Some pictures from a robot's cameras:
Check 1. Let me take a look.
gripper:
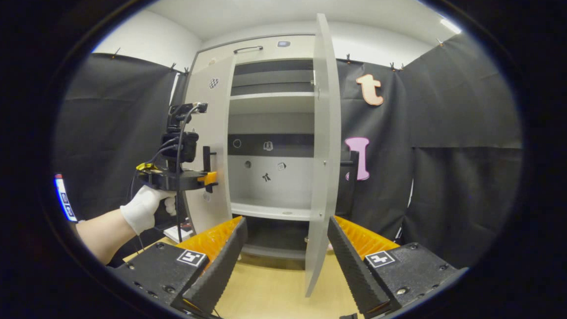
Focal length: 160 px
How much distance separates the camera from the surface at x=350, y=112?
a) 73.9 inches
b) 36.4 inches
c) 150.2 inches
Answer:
b
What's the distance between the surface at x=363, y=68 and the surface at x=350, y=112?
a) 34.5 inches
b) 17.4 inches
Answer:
b
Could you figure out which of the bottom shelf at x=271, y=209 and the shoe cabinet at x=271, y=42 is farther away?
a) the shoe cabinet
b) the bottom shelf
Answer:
b
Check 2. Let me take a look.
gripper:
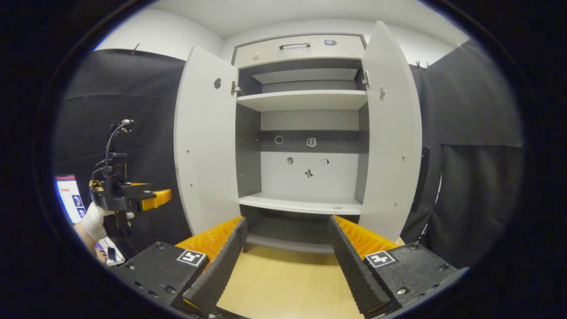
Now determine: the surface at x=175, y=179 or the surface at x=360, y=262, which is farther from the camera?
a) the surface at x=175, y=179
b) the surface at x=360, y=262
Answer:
a
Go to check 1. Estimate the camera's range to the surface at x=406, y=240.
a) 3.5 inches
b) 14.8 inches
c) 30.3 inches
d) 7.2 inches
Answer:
c
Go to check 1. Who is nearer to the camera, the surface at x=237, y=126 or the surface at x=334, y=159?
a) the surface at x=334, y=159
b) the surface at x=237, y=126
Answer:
a
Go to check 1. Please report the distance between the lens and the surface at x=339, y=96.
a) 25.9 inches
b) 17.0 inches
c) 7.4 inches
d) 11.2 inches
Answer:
c
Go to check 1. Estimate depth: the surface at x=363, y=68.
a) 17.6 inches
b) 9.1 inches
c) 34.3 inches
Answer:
c
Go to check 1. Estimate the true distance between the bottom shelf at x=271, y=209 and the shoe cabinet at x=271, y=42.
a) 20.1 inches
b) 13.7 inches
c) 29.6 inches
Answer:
c
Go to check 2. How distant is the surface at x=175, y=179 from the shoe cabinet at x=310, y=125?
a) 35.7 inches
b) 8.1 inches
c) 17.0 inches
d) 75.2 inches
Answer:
a
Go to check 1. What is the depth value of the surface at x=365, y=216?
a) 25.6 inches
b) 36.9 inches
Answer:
b
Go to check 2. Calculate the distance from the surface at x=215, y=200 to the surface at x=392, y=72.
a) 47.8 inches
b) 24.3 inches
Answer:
b
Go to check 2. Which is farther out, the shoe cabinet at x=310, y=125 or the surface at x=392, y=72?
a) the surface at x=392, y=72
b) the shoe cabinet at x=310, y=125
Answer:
b
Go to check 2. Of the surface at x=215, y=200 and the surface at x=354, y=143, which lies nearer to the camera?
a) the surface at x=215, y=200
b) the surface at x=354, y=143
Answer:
a
